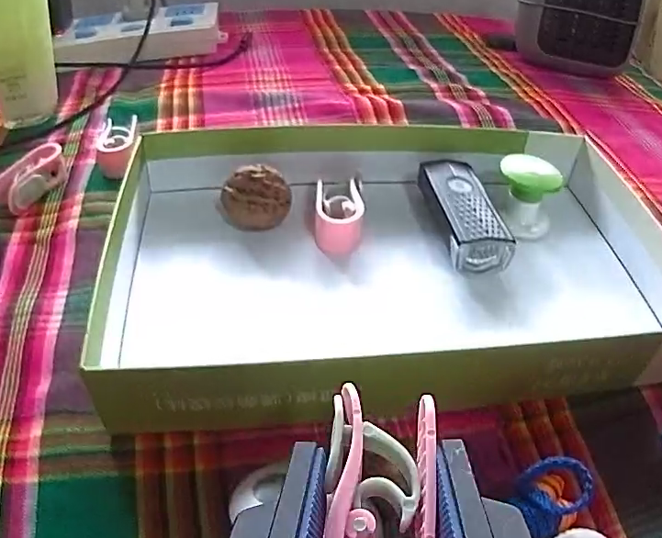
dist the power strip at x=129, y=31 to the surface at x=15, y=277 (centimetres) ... 26
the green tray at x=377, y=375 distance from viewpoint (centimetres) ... 17
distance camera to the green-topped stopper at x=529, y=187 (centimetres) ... 25
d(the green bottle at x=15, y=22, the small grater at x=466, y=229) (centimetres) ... 30
